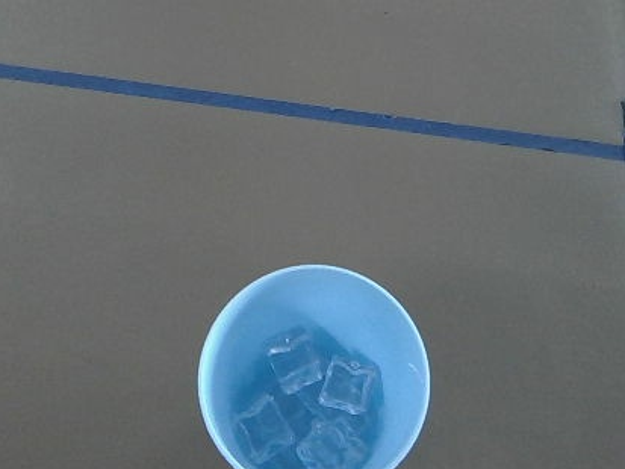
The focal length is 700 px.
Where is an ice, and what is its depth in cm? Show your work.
Location: (350, 380)
Edge pixels: (341, 409), (356, 360)
Size in the image = √((356 - 341)² + (409 - 360)²) = 51 px
Real size ≈ 2.0 cm
Distance = focal length × real size / size in the image = 700 × 2.0 / 51 = 27.5 cm
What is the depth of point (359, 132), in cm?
38.7
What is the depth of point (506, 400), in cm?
31.6
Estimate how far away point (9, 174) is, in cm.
36.5
